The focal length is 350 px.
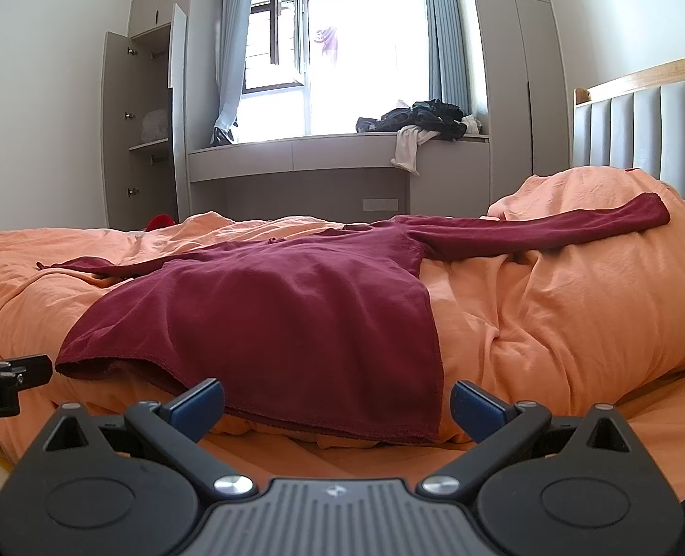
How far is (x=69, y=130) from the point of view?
152.3cm

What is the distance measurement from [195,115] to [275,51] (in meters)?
0.680

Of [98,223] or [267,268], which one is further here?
[98,223]

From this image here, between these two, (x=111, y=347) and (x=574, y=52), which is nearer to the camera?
(x=111, y=347)

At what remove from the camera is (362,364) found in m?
0.289

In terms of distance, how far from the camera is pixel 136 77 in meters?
1.996

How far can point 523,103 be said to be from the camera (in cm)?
171.8

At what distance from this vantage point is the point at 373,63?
2.456 m

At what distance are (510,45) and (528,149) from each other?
2.257ft

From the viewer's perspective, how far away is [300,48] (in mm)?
2325

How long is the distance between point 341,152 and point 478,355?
183.6 centimetres

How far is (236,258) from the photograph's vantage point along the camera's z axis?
41.4 centimetres

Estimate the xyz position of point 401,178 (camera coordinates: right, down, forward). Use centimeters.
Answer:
(42.2, -71.6, 243.8)

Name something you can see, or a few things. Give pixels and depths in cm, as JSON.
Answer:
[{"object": "rumpled orange duvet", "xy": [549, 310], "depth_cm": 33.4}]

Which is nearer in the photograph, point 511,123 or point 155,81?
point 511,123

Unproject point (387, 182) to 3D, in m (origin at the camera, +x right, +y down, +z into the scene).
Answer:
(0.321, -0.687, 2.464)

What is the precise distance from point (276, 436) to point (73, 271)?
1.605 feet

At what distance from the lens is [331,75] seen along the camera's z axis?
8.293 feet
